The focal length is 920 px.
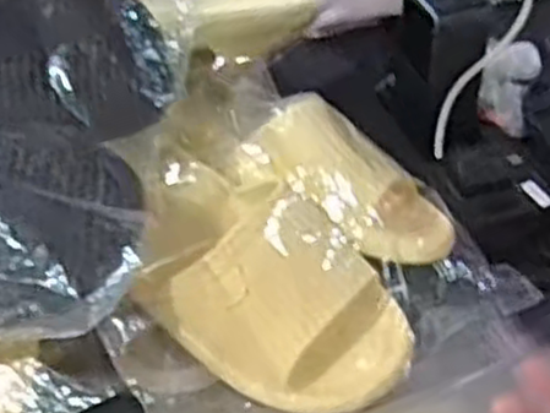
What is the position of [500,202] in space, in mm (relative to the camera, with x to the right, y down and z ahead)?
(161, -2, 639)

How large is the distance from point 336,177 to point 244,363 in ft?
0.40

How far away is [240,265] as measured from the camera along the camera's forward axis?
50.6 cm

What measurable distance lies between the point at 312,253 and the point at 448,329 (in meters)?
0.11

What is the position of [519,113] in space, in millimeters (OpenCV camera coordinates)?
(197, -74, 722)

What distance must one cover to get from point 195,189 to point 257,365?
0.380ft

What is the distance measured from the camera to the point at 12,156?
1.614ft

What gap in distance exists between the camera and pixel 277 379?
509 millimetres

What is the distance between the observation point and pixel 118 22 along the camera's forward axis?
54.1 centimetres

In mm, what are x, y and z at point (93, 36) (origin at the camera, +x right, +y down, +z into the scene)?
(-101, -96, 537)

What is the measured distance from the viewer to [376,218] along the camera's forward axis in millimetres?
545

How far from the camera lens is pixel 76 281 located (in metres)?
0.44

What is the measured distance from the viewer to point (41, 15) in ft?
1.74

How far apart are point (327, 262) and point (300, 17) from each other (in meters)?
0.24

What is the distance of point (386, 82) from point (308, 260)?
0.933 ft

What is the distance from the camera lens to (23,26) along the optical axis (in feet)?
1.73

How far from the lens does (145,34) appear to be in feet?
1.79

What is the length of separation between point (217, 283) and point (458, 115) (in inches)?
11.18
